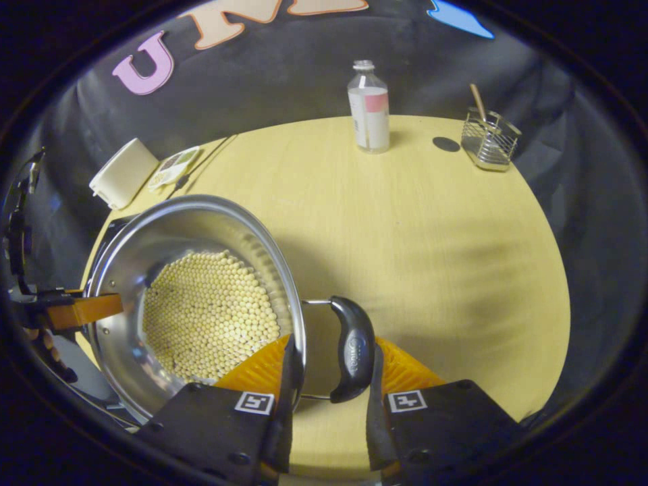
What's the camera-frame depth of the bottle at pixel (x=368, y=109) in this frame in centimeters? Close to 26.0 cm.
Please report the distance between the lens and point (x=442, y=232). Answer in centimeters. Roughly 22.7 cm.
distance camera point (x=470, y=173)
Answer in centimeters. Estimated at 27.2 cm.
